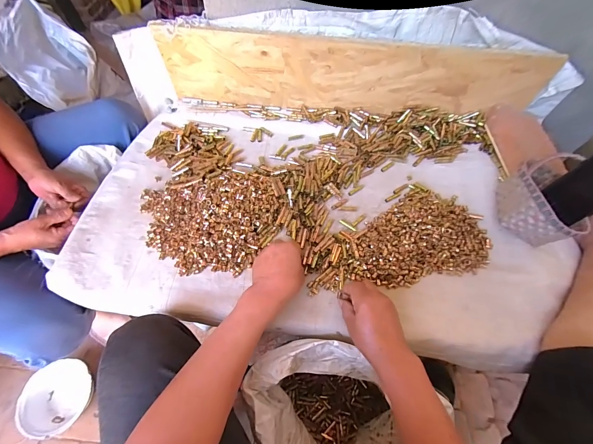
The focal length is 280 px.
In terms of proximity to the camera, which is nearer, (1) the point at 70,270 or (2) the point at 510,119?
(1) the point at 70,270

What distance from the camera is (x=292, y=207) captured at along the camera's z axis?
0.592 metres

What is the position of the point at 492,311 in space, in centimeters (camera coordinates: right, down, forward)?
(33.9, 15.5, 48.9)

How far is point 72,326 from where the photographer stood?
1.676 ft

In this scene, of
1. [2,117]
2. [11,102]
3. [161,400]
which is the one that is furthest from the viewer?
[11,102]

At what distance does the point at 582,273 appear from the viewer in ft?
1.651

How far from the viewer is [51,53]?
1051 millimetres

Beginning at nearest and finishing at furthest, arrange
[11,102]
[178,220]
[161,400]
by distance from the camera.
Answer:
[161,400] → [178,220] → [11,102]

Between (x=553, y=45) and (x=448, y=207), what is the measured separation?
42.0 cm

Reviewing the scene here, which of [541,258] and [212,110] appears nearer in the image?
[541,258]

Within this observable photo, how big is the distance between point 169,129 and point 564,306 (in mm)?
915

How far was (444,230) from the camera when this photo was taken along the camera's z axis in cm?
53.9

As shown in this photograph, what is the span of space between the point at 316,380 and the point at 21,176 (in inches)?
33.44

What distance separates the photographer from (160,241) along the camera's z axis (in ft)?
1.831

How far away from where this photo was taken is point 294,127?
755 mm

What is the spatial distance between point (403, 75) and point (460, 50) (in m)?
0.117

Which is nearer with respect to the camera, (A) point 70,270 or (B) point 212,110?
(A) point 70,270

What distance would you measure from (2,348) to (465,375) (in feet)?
3.644

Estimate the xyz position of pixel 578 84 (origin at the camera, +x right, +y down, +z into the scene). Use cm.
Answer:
(61.7, -30.2, 62.7)

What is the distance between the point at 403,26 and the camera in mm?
610

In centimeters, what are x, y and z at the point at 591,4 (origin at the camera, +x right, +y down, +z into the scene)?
(56.3, -41.5, 54.7)

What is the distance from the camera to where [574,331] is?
432 mm

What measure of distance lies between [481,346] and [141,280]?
597mm
